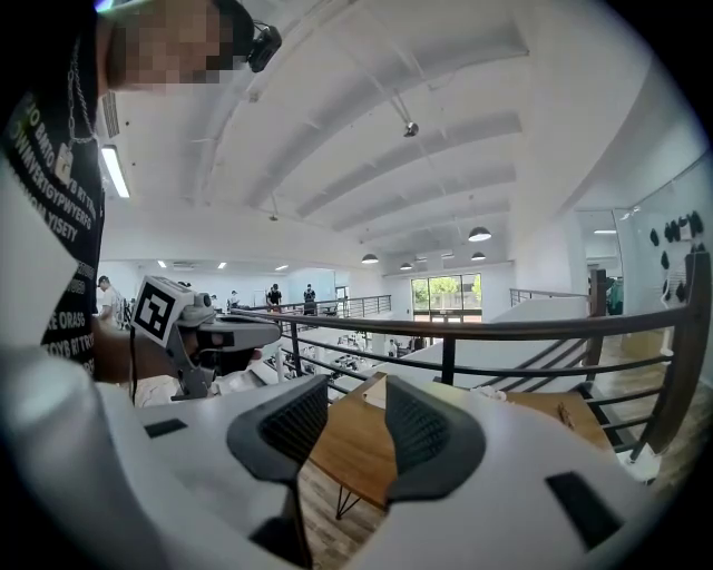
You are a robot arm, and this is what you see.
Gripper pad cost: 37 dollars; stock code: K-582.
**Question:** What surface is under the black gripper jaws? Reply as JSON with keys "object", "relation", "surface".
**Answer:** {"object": "black gripper jaws", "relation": "above", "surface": "brown wooden tabletop"}

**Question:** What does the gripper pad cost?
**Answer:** The gripper pad costs 37 dollars.

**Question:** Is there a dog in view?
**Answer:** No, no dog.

**Question:** Pick the farther one: the surface at (318, 140) or the table @ (357, 446).
**Answer:** The surface at (318, 140)

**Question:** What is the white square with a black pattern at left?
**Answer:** A fiducial marker

**Question:** Say the depth of the surface at (230, 232). Answer in m. No need to be exact.
**Answer:** About 3.5 m

